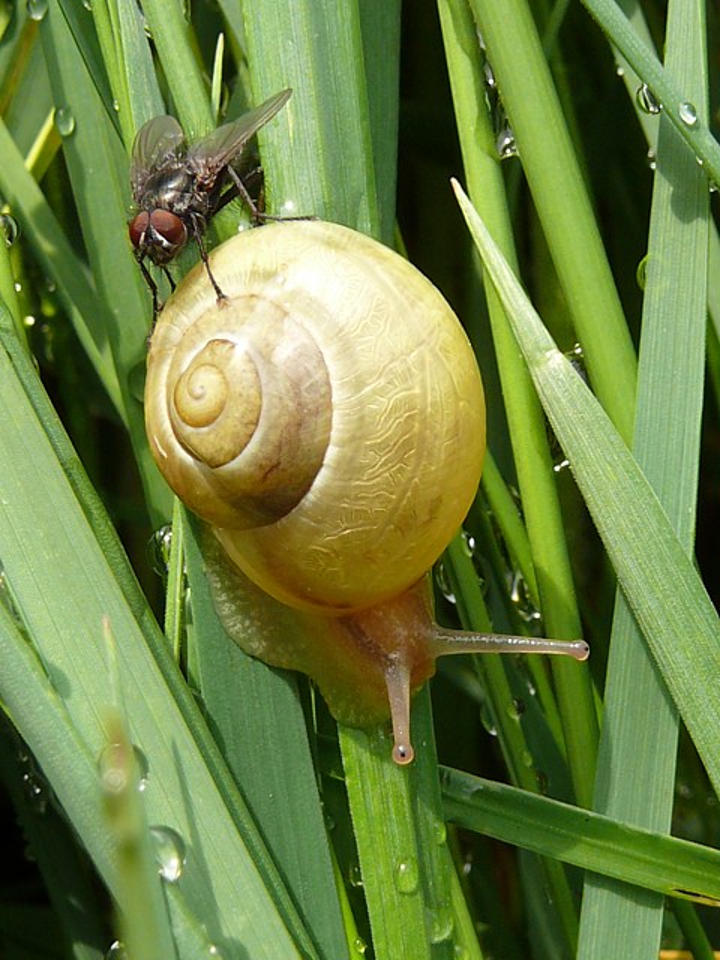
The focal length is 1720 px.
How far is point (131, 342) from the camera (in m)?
0.087
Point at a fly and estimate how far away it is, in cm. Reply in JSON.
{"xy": [189, 186], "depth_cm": 8.2}
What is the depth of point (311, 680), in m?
0.080
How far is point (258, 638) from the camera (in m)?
0.078
